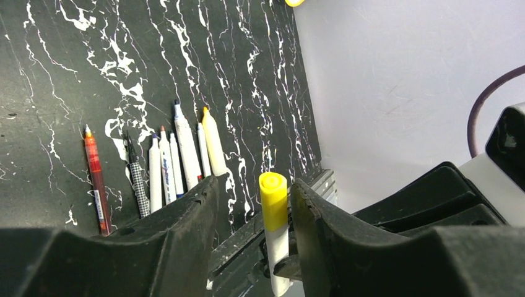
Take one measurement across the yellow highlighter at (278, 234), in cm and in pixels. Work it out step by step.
Real size ≈ 1.2 cm
Edge pixels: (265, 234), (287, 234)
Size in pixels = 287 − 265 = 22 px
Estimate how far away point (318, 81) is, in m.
0.719
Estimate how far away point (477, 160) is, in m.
0.173
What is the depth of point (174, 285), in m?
0.073
